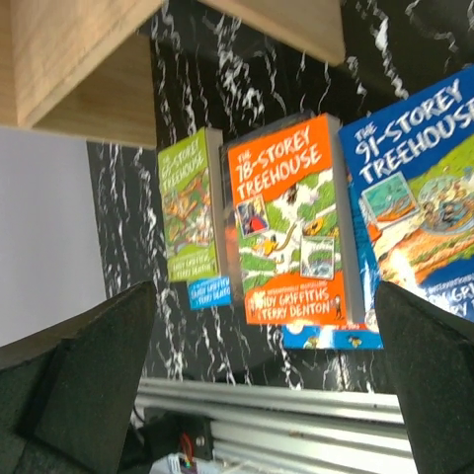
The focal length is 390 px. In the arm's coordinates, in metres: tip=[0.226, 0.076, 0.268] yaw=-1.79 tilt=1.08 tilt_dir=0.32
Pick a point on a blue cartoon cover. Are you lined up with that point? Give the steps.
Blue cartoon cover: pixel (460, 234)
Where the gripper would land, going straight down: (459, 260)
Error right in the image ≈ 0.001 m
Error up in the image ≈ 0.021 m
Image right, in the arm's axes = (cos(yaw), sin(yaw)) = (cos(-1.79), sin(-1.79)) = (-0.217, -0.976)
Image up, in the arm's axes = (-sin(yaw), cos(yaw)) = (0.976, -0.217)
Move = error right * image right + error up * image up = 0.001 * (-0.217, -0.976) + 0.021 * (0.976, -0.217) = (0.020, -0.006) m
Target = tip + move = (0.226, 0.076) + (0.020, -0.006) = (0.246, 0.070) m
Distance to move = sqrt(0.020^2 + (-0.006)^2) = 0.021 m
Lined up (within 0.02 m)? 0.021 >= 0.02, so no
